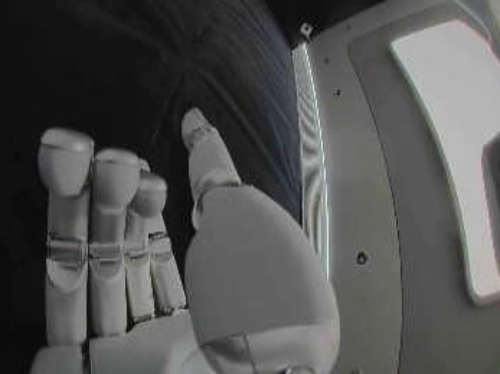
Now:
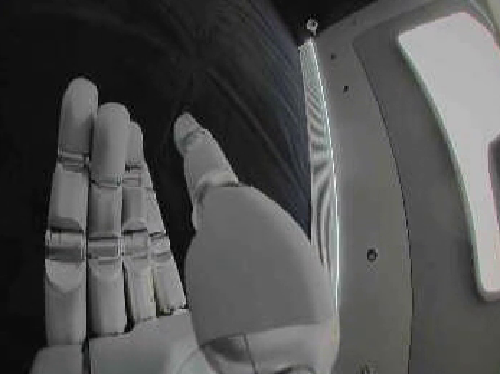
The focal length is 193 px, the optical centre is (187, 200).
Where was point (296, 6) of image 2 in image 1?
[290, 9]
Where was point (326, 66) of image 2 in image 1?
[319, 70]
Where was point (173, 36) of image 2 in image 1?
[165, 34]
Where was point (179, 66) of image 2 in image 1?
[170, 65]
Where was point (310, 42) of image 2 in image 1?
[303, 46]
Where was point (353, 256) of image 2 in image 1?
[342, 259]
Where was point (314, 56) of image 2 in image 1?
[307, 60]
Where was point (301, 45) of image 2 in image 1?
[295, 48]
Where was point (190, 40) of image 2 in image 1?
[182, 39]
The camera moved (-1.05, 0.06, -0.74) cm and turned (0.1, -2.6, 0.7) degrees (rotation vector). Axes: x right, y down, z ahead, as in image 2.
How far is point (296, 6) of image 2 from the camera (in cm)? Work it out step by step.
Same point in image 1: (290, 9)
Lens distortion: too large to triangulate
Depth ~ 187.8 cm
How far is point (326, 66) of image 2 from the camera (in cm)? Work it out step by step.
Same point in image 1: (319, 70)
Lens distortion: too large to triangulate
Depth ~ 184.3 cm
